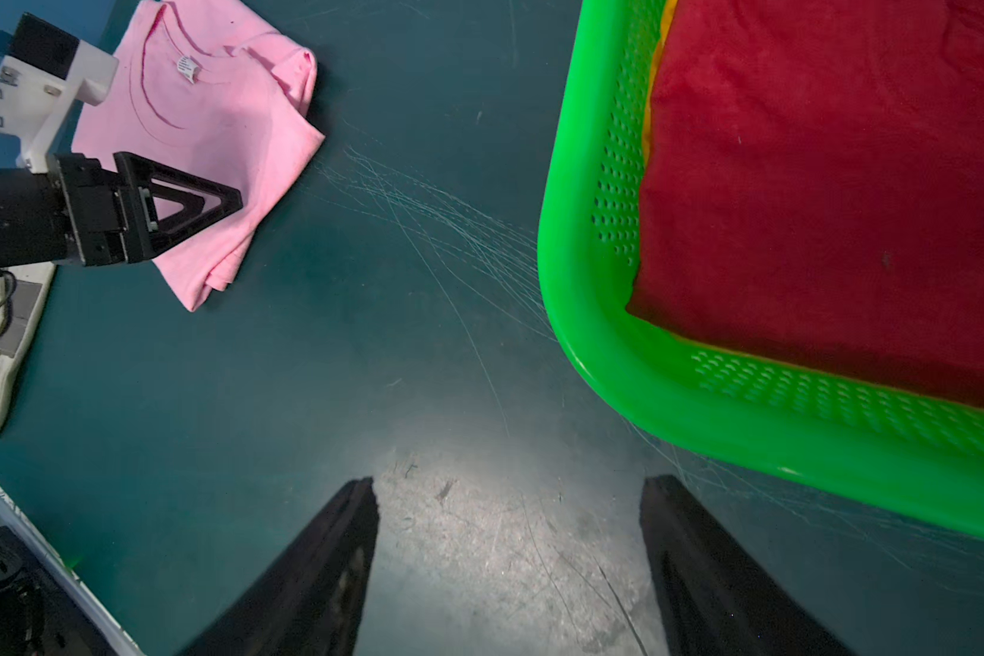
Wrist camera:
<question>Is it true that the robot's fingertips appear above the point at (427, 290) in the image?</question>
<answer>No.</answer>
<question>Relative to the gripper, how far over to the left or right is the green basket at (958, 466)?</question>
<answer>Right by 135 millimeters.</answer>
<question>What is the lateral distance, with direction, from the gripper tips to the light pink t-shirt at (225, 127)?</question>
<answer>Left by 257 millimeters.</answer>
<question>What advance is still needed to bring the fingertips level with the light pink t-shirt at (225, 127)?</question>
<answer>330 millimeters.</answer>
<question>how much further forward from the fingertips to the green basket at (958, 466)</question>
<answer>22 millimeters.</answer>
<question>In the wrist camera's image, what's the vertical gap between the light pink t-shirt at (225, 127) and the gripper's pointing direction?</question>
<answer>Up by 48 millimeters.</answer>
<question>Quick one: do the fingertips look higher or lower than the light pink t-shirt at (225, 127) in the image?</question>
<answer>Lower.</answer>
